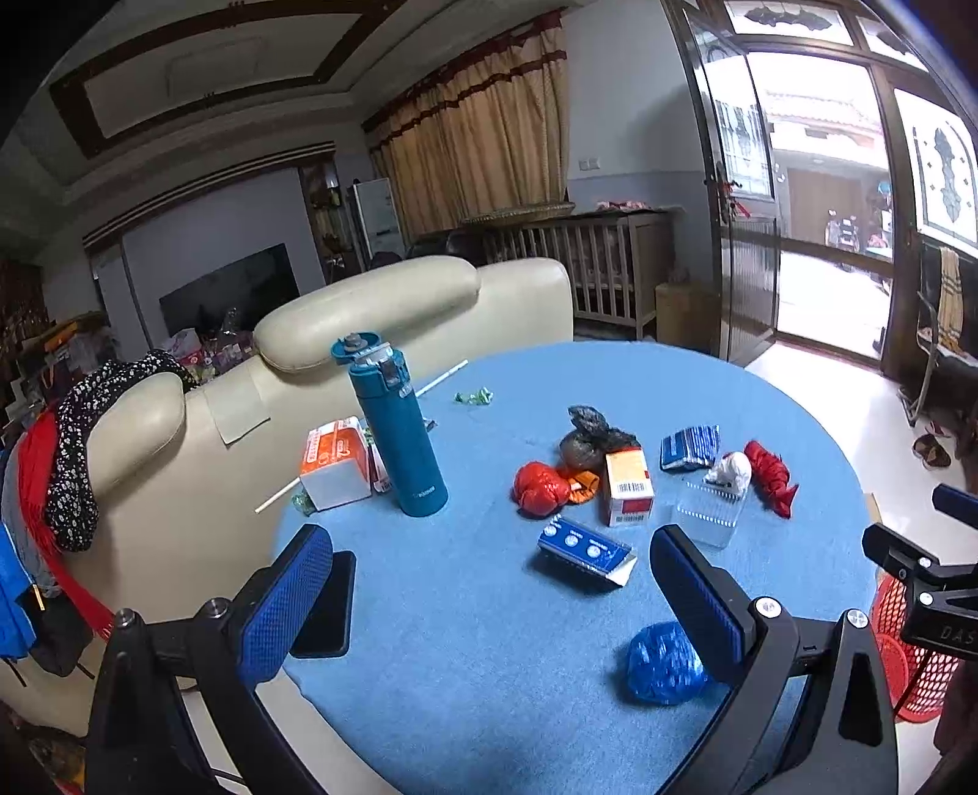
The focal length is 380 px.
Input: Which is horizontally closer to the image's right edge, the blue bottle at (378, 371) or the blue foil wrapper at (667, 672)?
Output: the blue foil wrapper
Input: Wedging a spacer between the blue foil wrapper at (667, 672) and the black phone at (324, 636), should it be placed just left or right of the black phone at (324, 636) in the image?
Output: right
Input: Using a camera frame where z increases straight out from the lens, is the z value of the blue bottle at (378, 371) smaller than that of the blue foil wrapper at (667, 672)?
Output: no
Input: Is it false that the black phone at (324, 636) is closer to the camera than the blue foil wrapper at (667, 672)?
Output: yes
